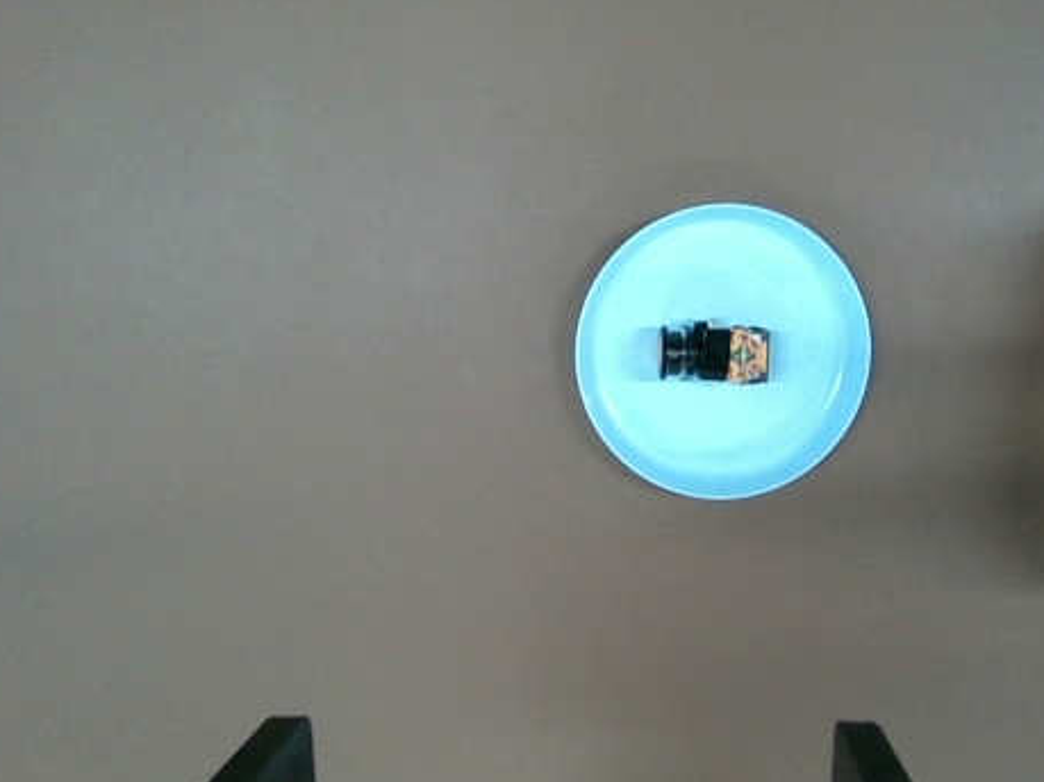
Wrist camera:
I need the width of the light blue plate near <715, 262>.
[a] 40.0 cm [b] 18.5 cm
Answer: [b] 18.5 cm
